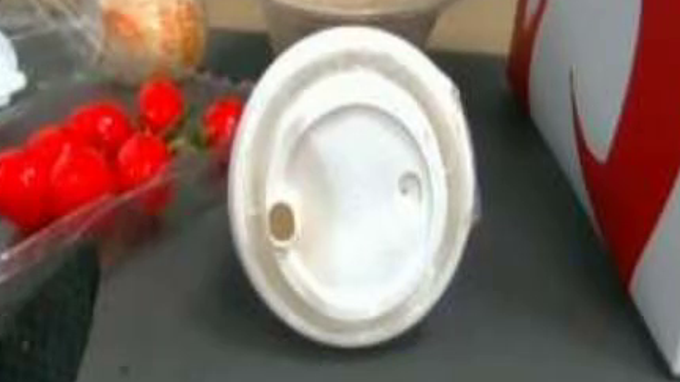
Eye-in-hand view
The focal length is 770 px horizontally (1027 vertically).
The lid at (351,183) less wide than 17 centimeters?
yes

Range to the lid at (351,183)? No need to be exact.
about 29 centimeters

